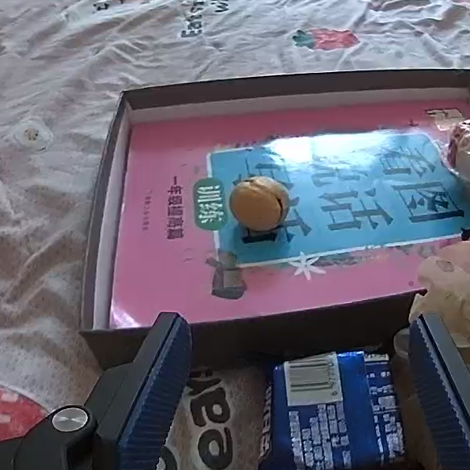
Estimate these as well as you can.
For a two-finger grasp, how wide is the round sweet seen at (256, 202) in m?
0.033

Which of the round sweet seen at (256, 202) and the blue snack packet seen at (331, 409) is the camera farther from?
round sweet

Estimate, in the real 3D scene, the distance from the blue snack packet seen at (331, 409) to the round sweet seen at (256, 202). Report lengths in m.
0.124

